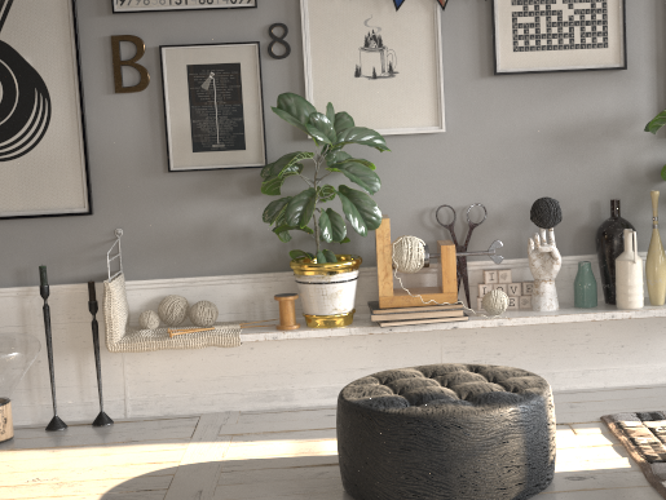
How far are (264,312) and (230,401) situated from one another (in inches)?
16.4

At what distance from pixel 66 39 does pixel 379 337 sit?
1814mm

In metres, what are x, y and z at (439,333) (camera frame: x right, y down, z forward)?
(0.47, 0.37, 4.99)

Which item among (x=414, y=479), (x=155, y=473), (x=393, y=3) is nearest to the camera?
(x=414, y=479)

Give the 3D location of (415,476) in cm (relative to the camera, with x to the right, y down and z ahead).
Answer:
(25, 69, 350)

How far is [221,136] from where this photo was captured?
4876 millimetres

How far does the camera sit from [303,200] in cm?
453

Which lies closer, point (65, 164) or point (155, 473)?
point (155, 473)

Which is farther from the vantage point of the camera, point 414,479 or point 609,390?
point 609,390

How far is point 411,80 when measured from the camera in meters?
4.85

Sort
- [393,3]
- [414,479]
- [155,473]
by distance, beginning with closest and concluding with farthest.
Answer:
[414,479] < [155,473] < [393,3]

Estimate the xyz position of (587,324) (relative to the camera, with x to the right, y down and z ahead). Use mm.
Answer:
(1125, 332, 4985)

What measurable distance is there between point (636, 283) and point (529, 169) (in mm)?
682

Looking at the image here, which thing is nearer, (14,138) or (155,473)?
(155,473)

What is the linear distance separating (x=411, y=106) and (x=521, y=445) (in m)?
1.82

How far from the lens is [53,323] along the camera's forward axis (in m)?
4.99

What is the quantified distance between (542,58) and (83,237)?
82.4 inches

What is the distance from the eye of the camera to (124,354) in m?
5.01

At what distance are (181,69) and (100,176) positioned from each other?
570mm

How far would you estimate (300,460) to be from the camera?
13.9ft

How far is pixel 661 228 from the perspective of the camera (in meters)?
4.94

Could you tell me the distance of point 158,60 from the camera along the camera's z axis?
486cm

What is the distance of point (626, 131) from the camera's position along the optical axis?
16.0ft
